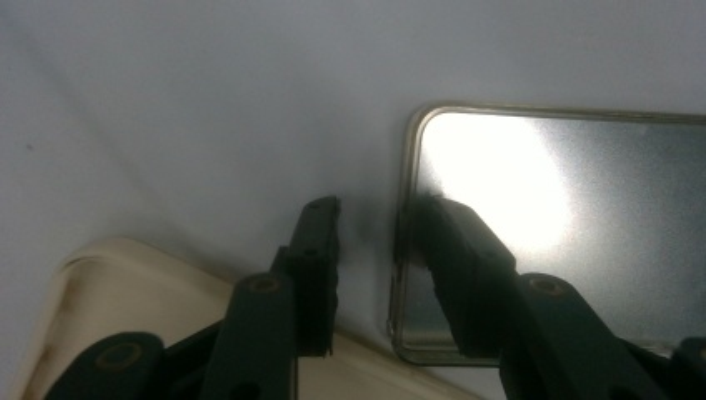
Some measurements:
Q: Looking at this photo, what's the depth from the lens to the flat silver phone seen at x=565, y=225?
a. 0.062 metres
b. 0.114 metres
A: b
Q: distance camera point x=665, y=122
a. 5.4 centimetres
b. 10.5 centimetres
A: b
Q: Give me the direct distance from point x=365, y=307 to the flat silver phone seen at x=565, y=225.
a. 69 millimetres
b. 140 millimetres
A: a
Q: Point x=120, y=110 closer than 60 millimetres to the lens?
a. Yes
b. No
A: b
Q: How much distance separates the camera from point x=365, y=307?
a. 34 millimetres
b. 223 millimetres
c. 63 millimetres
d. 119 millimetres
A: d
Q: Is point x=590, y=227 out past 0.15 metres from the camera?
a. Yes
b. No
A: b
